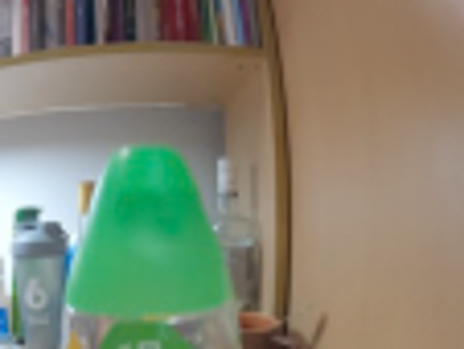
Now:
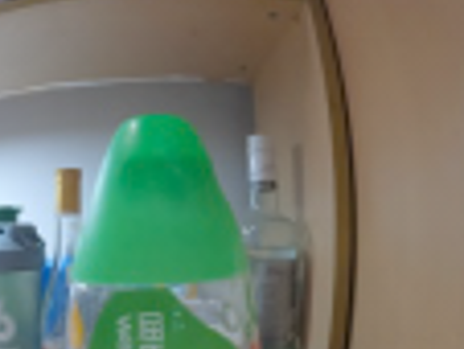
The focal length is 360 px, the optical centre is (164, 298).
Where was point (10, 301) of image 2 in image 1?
[42, 279]
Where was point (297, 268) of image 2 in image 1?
[253, 253]
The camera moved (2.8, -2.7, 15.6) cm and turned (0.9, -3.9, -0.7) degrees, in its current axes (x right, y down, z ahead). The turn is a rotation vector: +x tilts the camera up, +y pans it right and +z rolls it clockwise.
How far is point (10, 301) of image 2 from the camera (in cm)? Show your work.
In image 1: (42, 279)
Lens distortion: too large to triangulate
Depth ~ 37.8 cm
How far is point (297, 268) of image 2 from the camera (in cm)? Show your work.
In image 1: (253, 253)
Lens distortion: too large to triangulate
Depth ~ 35.7 cm
